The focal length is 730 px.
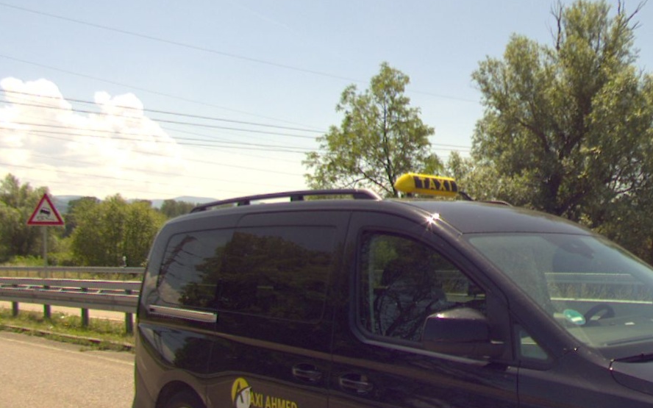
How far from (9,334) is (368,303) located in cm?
1280

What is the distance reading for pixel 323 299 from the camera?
5741mm

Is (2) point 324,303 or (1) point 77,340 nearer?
(2) point 324,303

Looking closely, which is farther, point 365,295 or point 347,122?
point 347,122

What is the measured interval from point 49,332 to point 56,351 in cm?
260

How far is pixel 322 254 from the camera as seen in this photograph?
5877 mm

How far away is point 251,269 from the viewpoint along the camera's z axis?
19.8 ft

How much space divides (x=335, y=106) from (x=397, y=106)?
141 inches

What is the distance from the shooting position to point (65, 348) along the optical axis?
13444mm

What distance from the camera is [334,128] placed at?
1594 inches

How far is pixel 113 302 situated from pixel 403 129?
3875 centimetres

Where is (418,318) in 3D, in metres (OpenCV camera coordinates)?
(0.65, 0.78, 5.12)

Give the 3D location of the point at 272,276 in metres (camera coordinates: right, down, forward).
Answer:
(-0.41, 0.56, 6.01)

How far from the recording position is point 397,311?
5.16 m

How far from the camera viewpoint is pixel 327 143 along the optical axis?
1507 inches

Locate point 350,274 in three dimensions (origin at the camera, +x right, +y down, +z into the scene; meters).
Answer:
(0.19, 0.52, 5.66)

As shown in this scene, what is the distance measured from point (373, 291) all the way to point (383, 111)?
36431 millimetres

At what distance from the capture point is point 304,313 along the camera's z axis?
232 inches

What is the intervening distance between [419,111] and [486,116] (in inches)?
187

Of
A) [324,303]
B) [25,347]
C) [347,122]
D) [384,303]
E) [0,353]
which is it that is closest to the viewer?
[384,303]

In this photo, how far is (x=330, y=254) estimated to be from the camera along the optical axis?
5808 millimetres

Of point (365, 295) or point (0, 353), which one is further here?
point (0, 353)

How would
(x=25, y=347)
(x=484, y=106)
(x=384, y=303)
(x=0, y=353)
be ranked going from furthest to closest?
1. (x=484, y=106)
2. (x=25, y=347)
3. (x=0, y=353)
4. (x=384, y=303)
